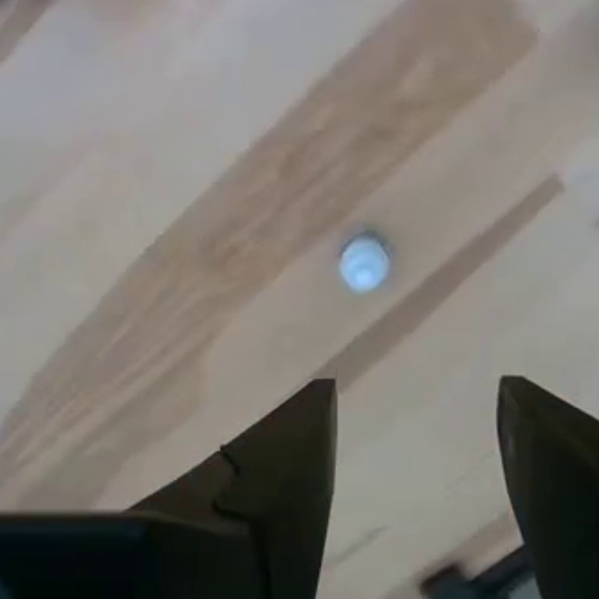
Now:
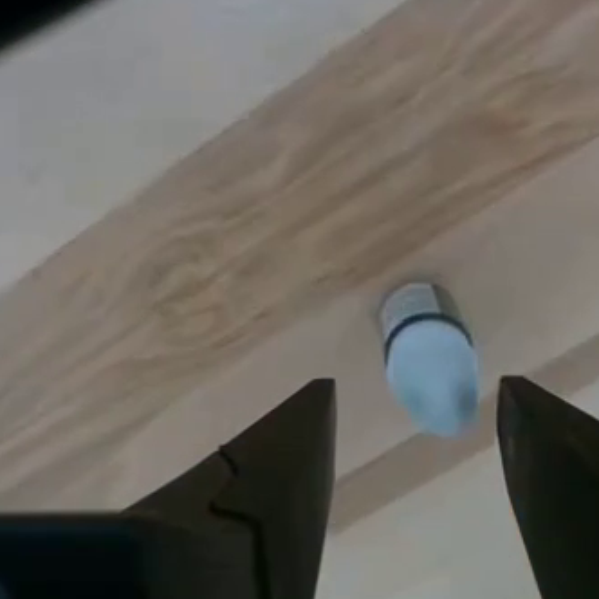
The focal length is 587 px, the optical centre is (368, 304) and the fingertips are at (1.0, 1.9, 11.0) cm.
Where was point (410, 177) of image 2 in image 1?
[342, 170]
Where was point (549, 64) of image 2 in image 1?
[405, 97]
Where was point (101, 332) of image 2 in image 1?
[184, 284]
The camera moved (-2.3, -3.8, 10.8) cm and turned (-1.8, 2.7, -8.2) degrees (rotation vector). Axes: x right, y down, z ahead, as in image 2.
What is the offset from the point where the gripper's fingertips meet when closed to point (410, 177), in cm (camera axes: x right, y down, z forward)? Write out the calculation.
Same point in image 1: (342, 170)
Lens distortion: small
Corrected for the turn = (342, 170) rotated by (1.8, -2.7, 8.2) degrees = (335, 146)
Shift in x = 335 − 410 = -75 px
Pixels from centre = 335 − 368 = -33 px
Depth = (focal length × move right − pixels from centre × move ahead) ÷ shift = (587 × (-2.3) − (-33) × 10.8) ÷ (-75) = (-1350.1 − (-356.4)) ÷ (-75) = -993.7 ÷ (-75) = 13.2 cm
Right of the camera = (x − centre x) × depth ÷ focal length = (410 − 368) × 13.2 ÷ 587 = 0.9 cm
Down from the camera = (y − centre y) × depth ÷ focal length = (177 − 304) × 13.2 ÷ 587 = -2.9 cm
From the fingertips = (right, down, depth) − fingertips = (0.9, -2.9, 13.2) − (1.0, 1.9, 11.0) = (-0.1, -4.8, 2.2) cm
Would the fingertips close on that exact spot? no
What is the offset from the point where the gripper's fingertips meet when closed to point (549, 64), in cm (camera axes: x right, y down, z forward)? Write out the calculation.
Same point in image 1: (405, 97)
Lens distortion: small
Corrected for the turn = (405, 97) rotated by (1.8, -2.7, 8.2) degrees = (408, 82)
Shift in x = 408 − 549 = -141 px
Pixels from centre = 408 − 368 = 40 px
Depth = (focal length × move right − pixels from centre × move ahead) ÷ shift = (587 × (-2.3) − 40 × 10.8) ÷ (-141) = (-1350.1 − 432) ÷ (-141) = -1782.1 ÷ (-141) = 12.6 cm
Right of the camera = (x − centre x) × depth ÷ focal length = (549 − 368) × 12.6 ÷ 587 = 3.9 cm
Down from the camera = (y − centre y) × depth ÷ focal length = (64 − 304) × 12.6 ÷ 587 = -5.2 cm
From the fingertips = (right, down, depth) − fingertips = (3.9, -5.2, 12.6) − (1.0, 1.9, 11.0) = (2.9, -7.1, 1.6) cm
Would the fingertips close on that exact spot? no
